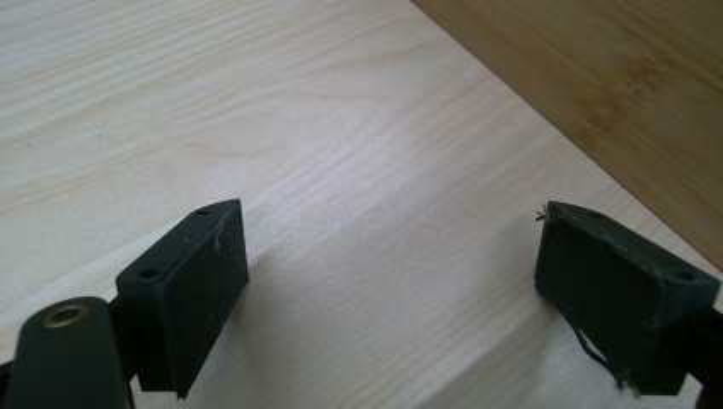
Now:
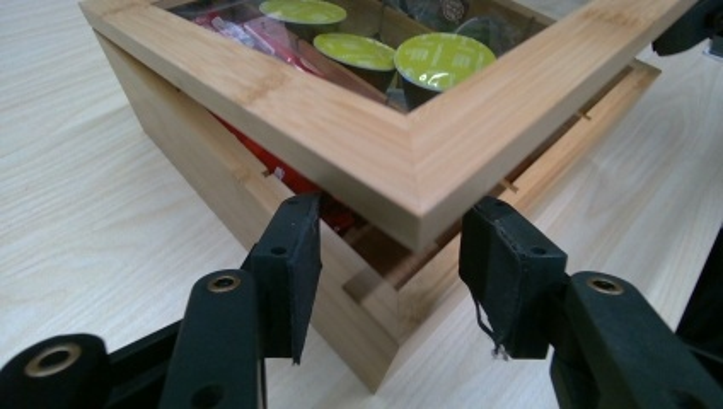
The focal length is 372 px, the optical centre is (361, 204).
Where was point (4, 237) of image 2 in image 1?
[192, 68]
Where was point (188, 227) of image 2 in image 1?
[448, 80]
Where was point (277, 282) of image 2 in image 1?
on the gripper
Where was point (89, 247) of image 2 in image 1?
[307, 93]
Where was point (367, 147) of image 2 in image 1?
out of view
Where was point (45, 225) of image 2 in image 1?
[241, 58]
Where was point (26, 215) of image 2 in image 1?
[215, 43]
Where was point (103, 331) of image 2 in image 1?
[352, 214]
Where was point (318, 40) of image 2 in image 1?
out of view
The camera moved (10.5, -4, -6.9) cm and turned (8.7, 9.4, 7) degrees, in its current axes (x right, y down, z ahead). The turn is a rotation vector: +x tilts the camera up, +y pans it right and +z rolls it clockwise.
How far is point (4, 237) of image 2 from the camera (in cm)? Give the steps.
In image 1: (192, 68)
Lens distortion: small
Without the rotation = (192, 68) rotated by (-8.7, -9.4, -7) degrees = (107, 145)
Shift in x = 107 − 4 = 103 px
Pixels from centre = 107 − 361 = -254 px
Depth = (focal length × move right − pixels from centre × move ahead) ÷ shift = (372 × 10.5 − (-254) × (-6.9)) ÷ 103 = (3906 − 1752.6) ÷ 103 = 2153.4 ÷ 103 = 20.9 cm
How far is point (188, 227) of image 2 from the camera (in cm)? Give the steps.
In image 1: (448, 80)
Lens distortion: small
Without the rotation = (448, 80) rotated by (-8.7, -9.4, -7) degrees = (372, 137)
Shift in x = 372 − 188 = 184 px
Pixels from centre = 372 − 361 = 11 px
Depth = (focal length × move right − pixels from centre × move ahead) ÷ shift = (372 × 10.5 − 11 × (-6.9)) ÷ 184 = (3906 − (-75.9)) ÷ 184 = 3981.9 ÷ 184 = 21.6 cm
